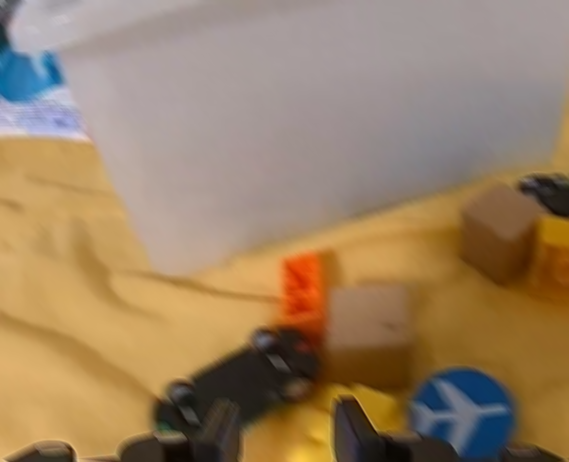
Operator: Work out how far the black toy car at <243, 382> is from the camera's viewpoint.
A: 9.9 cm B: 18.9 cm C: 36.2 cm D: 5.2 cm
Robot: B
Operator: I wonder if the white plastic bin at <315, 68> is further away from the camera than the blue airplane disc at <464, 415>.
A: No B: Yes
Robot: B
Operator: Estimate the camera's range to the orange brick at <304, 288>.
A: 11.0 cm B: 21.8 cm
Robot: B
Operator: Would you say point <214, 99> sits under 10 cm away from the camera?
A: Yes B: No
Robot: B
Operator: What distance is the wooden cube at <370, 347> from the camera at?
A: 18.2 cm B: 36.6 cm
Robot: A
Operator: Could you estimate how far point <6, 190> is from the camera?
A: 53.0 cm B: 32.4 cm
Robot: B
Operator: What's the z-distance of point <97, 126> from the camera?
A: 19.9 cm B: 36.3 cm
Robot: A
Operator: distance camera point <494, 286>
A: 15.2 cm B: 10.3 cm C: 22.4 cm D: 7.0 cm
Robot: C
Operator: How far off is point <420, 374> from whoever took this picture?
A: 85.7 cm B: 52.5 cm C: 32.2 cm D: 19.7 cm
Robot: D
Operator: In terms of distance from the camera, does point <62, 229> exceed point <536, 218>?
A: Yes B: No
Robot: A
